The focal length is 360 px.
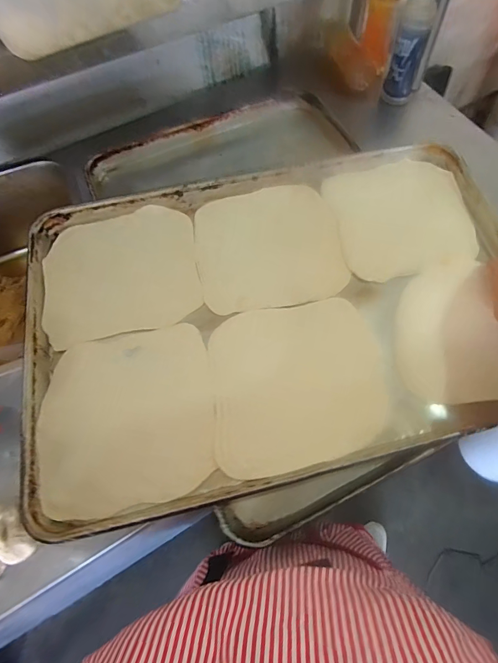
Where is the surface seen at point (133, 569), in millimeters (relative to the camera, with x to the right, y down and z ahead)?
(-169, 359, 554)

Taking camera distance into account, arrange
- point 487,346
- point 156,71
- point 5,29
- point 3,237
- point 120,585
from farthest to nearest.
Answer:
point 156,71
point 3,237
point 120,585
point 5,29
point 487,346

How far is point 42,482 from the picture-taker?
38.6 centimetres

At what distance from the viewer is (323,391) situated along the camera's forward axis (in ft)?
1.31

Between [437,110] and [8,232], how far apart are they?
93.7 centimetres

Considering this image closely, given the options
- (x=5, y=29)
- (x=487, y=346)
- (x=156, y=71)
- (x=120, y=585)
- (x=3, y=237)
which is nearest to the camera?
(x=487, y=346)

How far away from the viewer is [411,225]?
1.561 feet

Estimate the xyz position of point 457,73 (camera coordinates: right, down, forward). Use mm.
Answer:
(776, -953, 1280)

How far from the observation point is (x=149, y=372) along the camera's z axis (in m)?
0.43

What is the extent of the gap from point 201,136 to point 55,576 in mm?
685

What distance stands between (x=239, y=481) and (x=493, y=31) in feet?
5.60

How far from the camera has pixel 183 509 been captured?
347 millimetres

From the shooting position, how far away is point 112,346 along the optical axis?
0.44 m

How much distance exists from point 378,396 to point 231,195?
1.113 ft

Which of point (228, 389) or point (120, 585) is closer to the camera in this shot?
point (228, 389)

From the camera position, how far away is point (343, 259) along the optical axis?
1.525 ft

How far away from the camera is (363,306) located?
0.44 m

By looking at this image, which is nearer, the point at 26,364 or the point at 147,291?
the point at 26,364

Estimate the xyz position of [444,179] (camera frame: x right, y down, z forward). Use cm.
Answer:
(28.3, -21.8, 49.8)

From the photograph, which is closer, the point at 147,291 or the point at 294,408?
the point at 294,408

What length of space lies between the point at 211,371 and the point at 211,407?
4.2 centimetres

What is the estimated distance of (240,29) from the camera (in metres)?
0.87

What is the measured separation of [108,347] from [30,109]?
0.71 m
